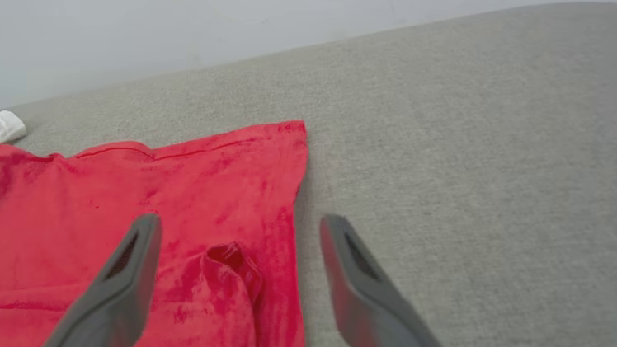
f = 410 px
Q1. In this picture, how far from the camera is the spot at pixel (299, 284)? Roughly is fine.
A1. 19 cm

Q2. In this picture, how far from the camera is the spot at pixel (181, 96)? Roughly is fine.
A2. 36 cm

Q3. How far is the spot at pixel (269, 323) from where the picture was taken? Roughly is fine.
A3. 17 cm

Q4. Report the depth difference of the spot at pixel (421, 190) with respect to the spot at pixel (285, 293). Roughly is fine.
A4. 6 cm

